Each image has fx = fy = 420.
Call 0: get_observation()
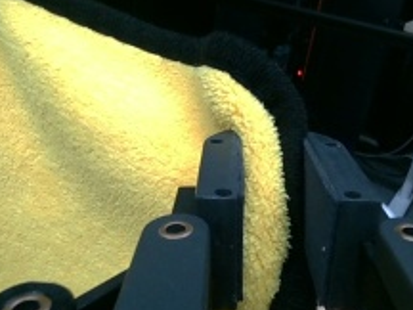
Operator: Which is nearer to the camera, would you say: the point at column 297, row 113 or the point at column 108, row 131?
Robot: The point at column 297, row 113.
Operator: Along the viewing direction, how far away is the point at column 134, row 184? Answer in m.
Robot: It's roughly 0.11 m from the lens.
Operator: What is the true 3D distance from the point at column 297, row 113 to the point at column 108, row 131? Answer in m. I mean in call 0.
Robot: I'd say 0.07 m.
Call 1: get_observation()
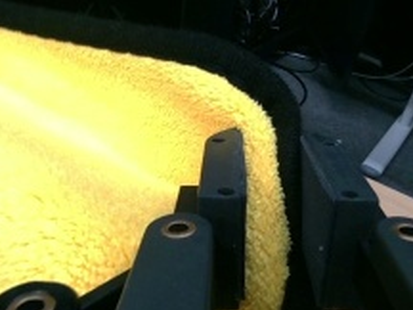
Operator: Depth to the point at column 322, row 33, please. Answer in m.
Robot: 1.66 m, roughly.
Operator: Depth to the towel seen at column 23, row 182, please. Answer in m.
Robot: About 0.12 m from the camera.
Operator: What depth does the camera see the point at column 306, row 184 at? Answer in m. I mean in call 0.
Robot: Depth: 0.09 m.
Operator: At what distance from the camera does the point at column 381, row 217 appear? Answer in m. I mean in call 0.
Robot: It's 0.07 m away.
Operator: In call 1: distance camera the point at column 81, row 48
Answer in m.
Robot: 0.15 m from the camera.
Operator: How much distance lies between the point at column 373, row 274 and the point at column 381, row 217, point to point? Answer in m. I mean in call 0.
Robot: About 0.01 m.
